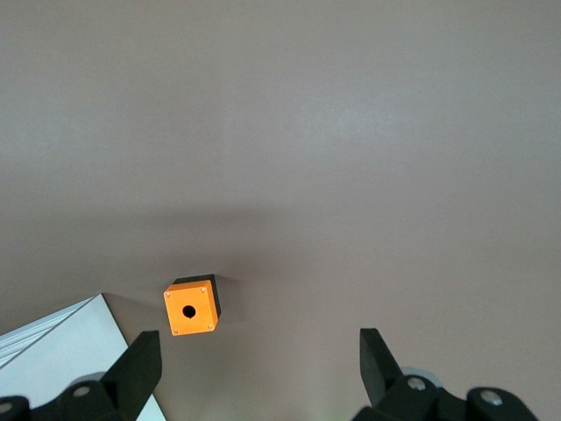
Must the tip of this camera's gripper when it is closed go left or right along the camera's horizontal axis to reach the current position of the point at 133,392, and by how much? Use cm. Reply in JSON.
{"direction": "left", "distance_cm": 4.4}

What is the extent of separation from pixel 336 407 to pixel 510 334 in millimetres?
352

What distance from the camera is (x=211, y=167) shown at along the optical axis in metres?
0.58

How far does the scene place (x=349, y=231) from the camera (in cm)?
59.2

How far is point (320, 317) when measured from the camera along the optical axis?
0.62 metres

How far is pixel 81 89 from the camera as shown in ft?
1.83

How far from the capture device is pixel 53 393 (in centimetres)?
43.4

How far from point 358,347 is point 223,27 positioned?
23.71 inches

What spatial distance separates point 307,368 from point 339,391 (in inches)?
3.11

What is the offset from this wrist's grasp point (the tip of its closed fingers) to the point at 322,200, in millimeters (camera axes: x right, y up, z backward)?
(78, 79, -420)

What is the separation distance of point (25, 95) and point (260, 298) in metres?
0.53

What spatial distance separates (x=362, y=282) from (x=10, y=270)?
0.64 m

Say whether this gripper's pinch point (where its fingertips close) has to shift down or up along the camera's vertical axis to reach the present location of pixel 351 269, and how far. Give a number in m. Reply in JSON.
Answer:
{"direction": "down", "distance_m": 0.043}

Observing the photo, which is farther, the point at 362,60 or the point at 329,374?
the point at 329,374

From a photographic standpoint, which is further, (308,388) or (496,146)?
(308,388)

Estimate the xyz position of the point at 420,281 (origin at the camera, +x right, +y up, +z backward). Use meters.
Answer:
(0.246, -0.124, -0.605)

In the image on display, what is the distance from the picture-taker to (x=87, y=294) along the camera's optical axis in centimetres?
61.4

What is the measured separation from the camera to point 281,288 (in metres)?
0.61

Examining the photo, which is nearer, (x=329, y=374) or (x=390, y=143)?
(x=390, y=143)

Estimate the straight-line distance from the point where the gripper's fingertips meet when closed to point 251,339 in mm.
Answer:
499

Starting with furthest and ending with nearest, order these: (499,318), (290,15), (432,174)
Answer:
(499,318) > (432,174) > (290,15)

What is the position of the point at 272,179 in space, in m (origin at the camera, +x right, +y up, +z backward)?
(-0.018, 0.055, -0.579)

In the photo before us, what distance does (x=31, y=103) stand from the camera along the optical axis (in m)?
0.56

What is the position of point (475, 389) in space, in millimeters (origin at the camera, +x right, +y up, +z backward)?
(57, -52, -99)

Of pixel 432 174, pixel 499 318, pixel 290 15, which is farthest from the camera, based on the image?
pixel 499 318

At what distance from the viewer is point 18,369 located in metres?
0.40

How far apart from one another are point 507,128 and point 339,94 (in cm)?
28.7
